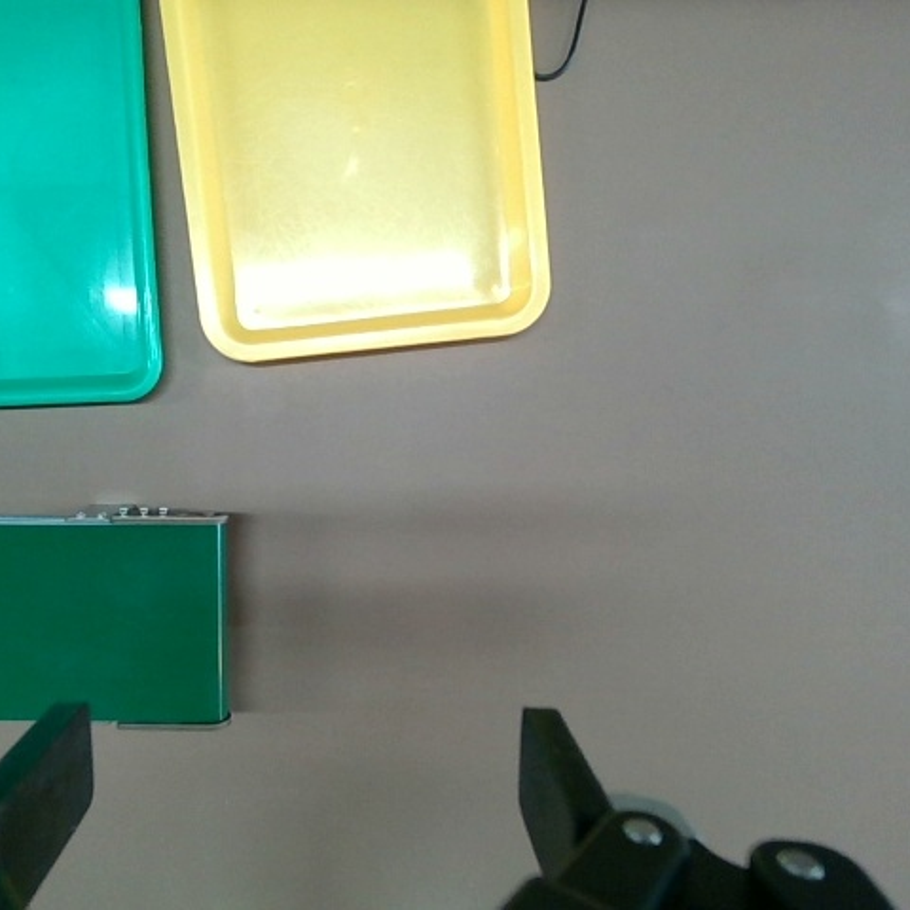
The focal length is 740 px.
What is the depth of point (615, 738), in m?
0.613
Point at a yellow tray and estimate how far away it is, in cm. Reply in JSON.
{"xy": [363, 162], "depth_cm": 56.3}
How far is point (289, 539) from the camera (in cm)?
59.5
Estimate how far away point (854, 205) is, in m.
0.568
